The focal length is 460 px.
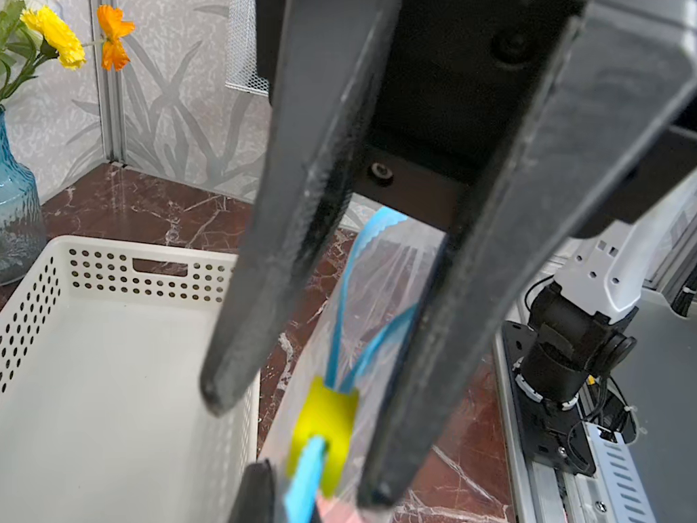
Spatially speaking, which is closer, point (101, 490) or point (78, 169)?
point (101, 490)

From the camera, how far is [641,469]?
1.842 ft

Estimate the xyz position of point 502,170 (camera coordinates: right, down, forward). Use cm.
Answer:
(2.4, -1.4, 7.7)

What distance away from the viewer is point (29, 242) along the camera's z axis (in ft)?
1.779

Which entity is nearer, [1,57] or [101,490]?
[101,490]

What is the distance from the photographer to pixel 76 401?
435mm

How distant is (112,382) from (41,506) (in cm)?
12.6

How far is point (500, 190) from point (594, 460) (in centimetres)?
57.1

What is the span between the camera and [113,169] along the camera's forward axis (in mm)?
792

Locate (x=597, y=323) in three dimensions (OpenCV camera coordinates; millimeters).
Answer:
(240, 55, 503)

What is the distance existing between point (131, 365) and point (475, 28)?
1.630 ft

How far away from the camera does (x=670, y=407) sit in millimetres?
647

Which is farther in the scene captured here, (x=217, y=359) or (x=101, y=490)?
(x=101, y=490)

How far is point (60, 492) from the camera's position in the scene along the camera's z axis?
1.223 ft

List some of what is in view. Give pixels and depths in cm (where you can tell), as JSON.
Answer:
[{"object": "yellow slider", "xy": [325, 421]}, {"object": "blue zipper strip", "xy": [301, 492], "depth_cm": 8.2}, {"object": "white perforated basket", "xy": [142, 255], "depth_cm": 51.7}]

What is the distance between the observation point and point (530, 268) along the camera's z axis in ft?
0.243

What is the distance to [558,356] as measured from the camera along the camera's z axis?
1.812 feet

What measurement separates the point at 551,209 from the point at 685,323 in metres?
0.872
